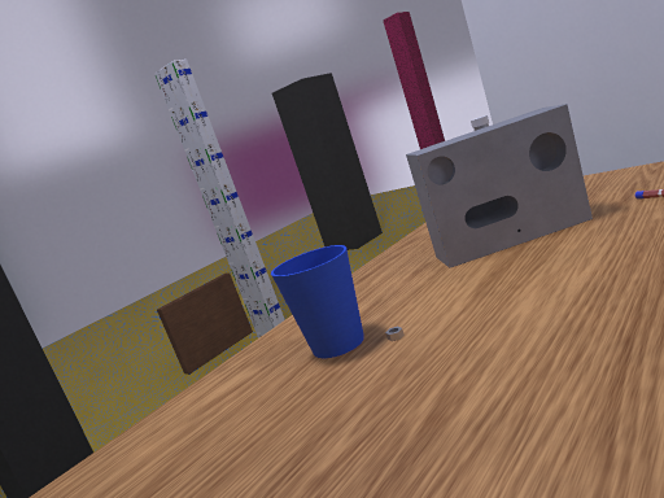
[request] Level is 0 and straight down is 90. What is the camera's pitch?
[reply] 12°
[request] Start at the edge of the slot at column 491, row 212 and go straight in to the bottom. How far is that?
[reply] 0.06 m
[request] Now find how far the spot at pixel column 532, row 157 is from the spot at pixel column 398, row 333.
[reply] 0.34 m
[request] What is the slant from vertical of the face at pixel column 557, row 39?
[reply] 0°
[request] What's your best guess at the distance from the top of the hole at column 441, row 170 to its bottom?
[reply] 0.01 m
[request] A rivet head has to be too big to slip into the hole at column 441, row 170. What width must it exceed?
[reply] 0.04 m
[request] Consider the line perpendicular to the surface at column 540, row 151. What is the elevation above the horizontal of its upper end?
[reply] 0°
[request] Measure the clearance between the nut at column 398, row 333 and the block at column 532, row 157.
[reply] 0.18 m
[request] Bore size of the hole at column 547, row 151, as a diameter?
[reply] 0.05 m
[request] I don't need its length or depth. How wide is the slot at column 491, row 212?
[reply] 0.03 m
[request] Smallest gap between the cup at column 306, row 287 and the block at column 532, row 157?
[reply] 0.17 m
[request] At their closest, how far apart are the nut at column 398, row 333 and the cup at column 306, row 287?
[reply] 0.03 m
